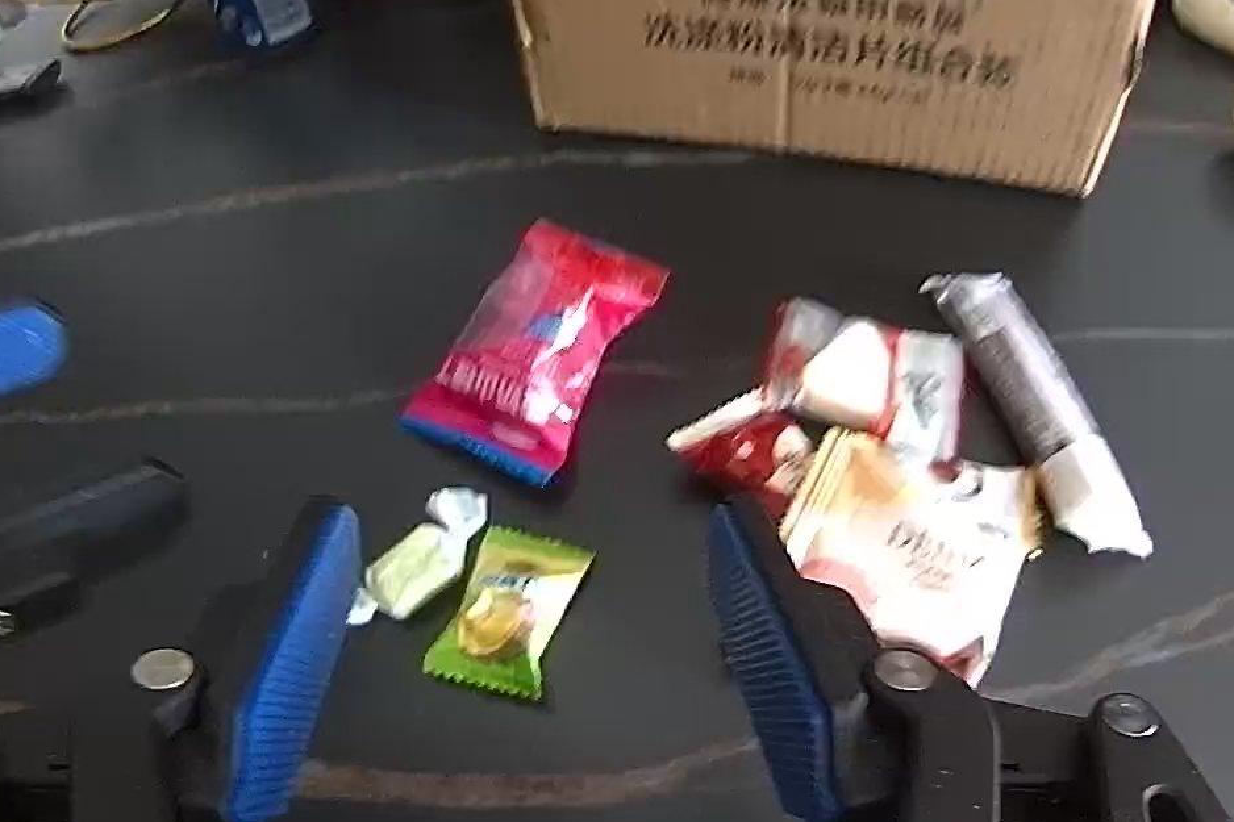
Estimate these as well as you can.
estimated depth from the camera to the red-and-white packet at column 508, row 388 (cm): 22.9
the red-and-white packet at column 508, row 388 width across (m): 0.041
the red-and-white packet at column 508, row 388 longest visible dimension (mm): 74
